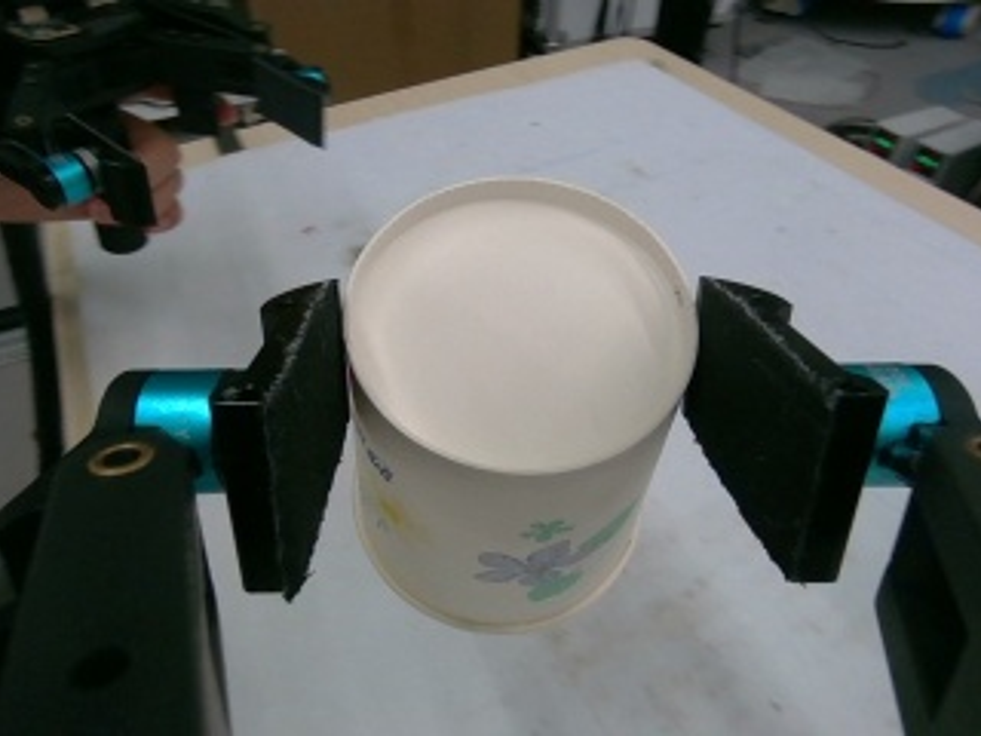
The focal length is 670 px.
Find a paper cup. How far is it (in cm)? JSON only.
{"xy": [522, 314], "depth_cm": 10.2}
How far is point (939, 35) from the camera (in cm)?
241.4
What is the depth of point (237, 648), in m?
0.248
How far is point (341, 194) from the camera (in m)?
0.470
